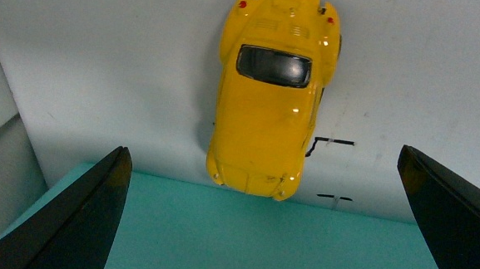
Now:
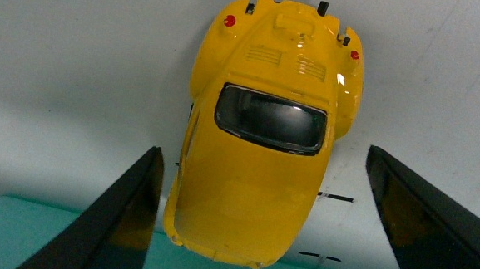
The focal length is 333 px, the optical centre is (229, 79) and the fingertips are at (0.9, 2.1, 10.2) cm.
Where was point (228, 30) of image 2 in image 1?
[241, 10]
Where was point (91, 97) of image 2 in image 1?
[148, 74]
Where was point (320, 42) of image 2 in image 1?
[305, 13]
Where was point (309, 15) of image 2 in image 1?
out of view
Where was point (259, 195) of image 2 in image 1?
[268, 119]
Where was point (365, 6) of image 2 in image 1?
out of view
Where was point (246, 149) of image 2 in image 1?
[258, 87]
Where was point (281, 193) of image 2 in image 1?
[284, 115]
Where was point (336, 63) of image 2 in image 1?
[317, 26]
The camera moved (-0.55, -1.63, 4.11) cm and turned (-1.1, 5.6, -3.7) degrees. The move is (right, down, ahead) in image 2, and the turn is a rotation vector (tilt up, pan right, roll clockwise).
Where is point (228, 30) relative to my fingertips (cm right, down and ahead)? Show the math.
Match in image 1: (241, 10)
Lens distortion: small
Corrected for the turn = (241, 10) rotated by (1.1, -5.6, 3.7) degrees = (213, 3)
Parallax in y = 3 − 30 = -27 px
Pixels from centre = 3 − 79 = -76 px
Depth = (focal length × move down − pixels from centre × move ahead) / parallax = (333 × (-1.63) − (-76) × 4.11) / (-27) = (-542.79 − (-312.36)) / (-27) = -230.43 / (-27) = 8.5 cm
Right of the camera = (x − centre x) × depth / focal length = (228 − 229) × 8.5 / 333 = 0.0 cm
Down from the camera = (y − centre y) × depth / focal length = (30 − 79) × 8.5 / 333 = -1.3 cm
Offset = (right, down, depth) − fingertips = (0.0, -1.3, 8.5) − (0.9, 2.1, 10.2) = (-0.9, -3.4, -1.7) cm
If I closed now, would that point be between the fingertips? no
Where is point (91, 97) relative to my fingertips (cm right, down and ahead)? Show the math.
Match in image 1: (148, 74)
Lens distortion: small
Corrected for the turn = (148, 74) rotated by (1.1, -5.6, 3.7) degrees = (113, 61)
Parallax in y = 61 − 97 = -36 px
Pixels from centre = 61 − 79 = -18 px
Depth = (focal length × move down − pixels from centre × move ahead) / parallax = (333 × (-1.63) − (-18) × 4.11) / (-36) = (-542.79 − (-73.98)) / (-36) = -468.81 / (-36) = 13.0 cm
Right of the camera = (x − centre x) × depth / focal length = (91 − 229) × 13.0 / 333 = -5.4 cm
Down from the camera = (y − centre y) × depth / focal length = (97 − 79) × 13.0 / 333 = 0.7 cm
Offset = (right, down, depth) − fingertips = (-5.4, 0.7, 13.0) − (0.9, 2.1, 10.2) = (-6.3, -1.4, 2.8) cm
If I closed now, would that point be between the fingertips? no
